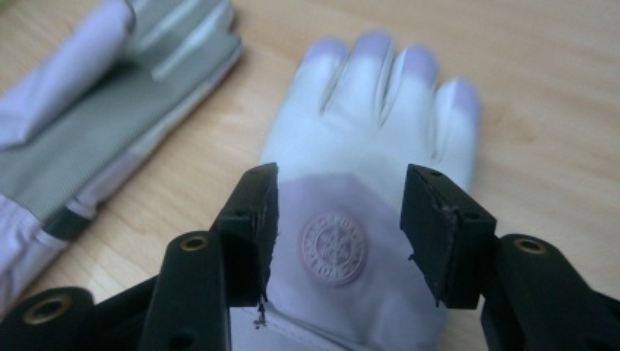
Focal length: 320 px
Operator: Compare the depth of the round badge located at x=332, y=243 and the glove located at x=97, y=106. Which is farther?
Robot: The glove
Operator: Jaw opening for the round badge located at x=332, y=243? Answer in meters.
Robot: 0.026m
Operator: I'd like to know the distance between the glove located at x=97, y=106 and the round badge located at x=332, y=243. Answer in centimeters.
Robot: 15.8cm
